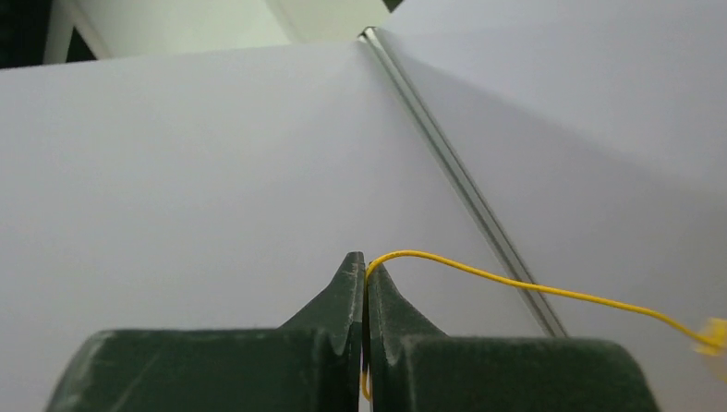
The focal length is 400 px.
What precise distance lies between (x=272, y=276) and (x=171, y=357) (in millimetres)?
509

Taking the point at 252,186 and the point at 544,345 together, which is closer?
the point at 544,345

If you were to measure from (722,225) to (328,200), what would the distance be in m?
0.58

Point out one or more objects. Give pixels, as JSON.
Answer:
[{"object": "yellow cable", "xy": [525, 285]}]

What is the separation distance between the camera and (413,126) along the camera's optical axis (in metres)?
0.78

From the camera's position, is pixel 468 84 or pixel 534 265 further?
pixel 534 265

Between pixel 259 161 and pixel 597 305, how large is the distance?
2.099ft

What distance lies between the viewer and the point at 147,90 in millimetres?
522

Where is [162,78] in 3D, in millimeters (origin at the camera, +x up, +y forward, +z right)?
(170, 539, -270)

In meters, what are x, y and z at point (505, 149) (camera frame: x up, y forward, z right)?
(0.100, 0.699, 0.250)

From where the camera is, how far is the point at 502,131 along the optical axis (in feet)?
2.26

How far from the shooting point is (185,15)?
163.5 cm

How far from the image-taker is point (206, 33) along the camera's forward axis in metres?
1.60

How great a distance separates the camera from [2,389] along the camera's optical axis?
0.35 metres

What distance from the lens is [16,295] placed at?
1.249 ft

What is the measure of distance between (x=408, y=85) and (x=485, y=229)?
1.015ft

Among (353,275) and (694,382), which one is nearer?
(353,275)

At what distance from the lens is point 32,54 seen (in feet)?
6.99
